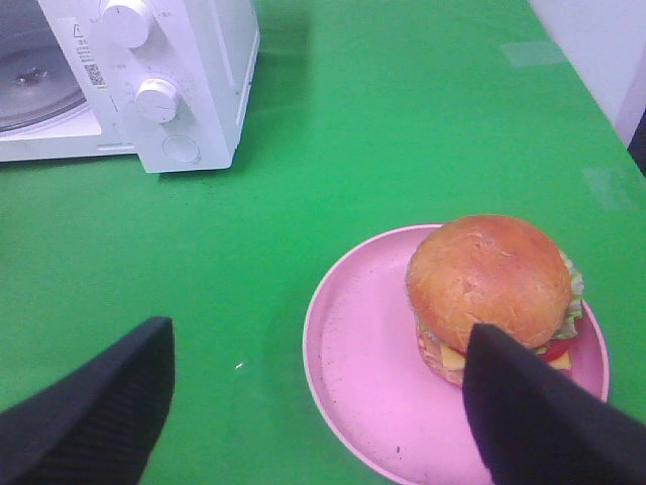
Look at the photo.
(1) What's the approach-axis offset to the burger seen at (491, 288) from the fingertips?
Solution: 15.8 centimeters
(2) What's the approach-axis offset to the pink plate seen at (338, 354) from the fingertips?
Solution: 21.2 centimeters
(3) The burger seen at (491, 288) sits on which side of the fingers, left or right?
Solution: right
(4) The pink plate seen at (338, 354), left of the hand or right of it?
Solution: right
